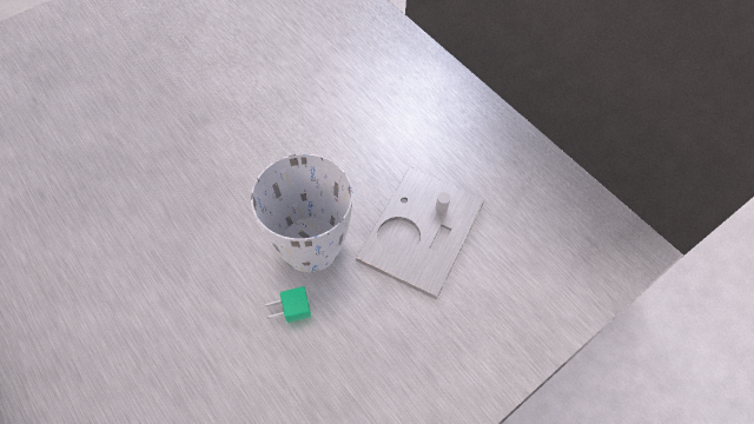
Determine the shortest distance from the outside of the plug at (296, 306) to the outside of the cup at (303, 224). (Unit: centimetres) 1.8
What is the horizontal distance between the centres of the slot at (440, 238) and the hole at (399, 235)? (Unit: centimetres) 4.4
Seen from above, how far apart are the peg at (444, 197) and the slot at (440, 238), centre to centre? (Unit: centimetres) 3.7
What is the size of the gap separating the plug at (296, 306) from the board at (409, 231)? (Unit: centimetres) 6.1
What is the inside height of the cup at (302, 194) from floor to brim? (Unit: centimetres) 9.7
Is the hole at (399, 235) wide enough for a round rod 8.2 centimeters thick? no
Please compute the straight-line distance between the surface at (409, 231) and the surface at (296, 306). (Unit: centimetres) 14.7
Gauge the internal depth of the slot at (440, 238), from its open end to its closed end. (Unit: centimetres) 0.5
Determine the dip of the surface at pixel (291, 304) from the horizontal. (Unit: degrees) 0
